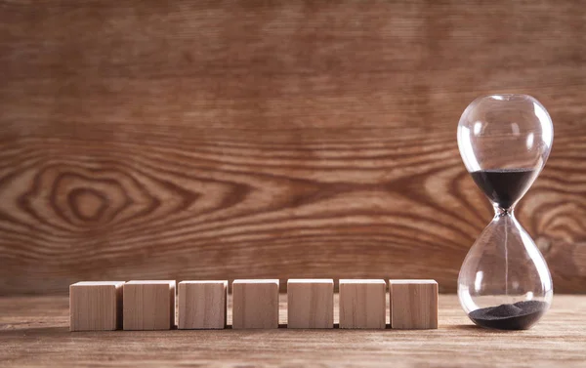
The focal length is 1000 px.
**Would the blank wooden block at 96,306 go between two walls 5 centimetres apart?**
yes

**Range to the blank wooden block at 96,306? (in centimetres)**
61.0 centimetres

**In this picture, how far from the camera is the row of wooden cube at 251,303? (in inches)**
24.2 inches

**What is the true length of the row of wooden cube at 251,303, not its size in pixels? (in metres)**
0.223 metres

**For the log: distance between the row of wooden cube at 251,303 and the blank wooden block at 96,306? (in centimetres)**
9.5 centimetres

